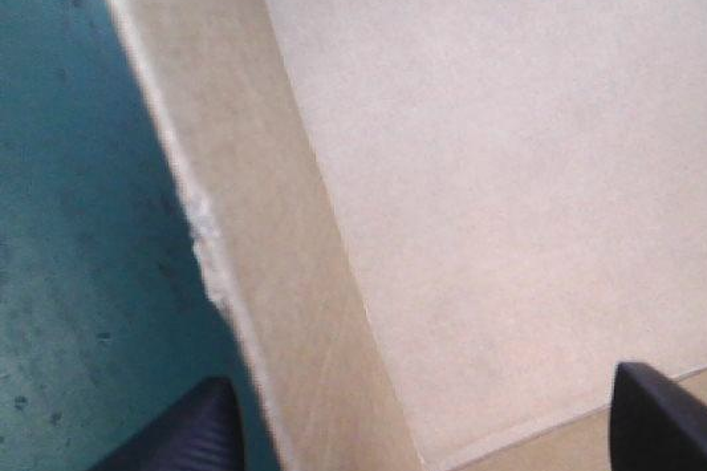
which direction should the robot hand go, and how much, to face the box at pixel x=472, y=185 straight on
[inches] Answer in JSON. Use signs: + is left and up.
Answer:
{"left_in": -0.6, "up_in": 0.6}
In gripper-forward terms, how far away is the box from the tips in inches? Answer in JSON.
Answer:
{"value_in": 4.0}
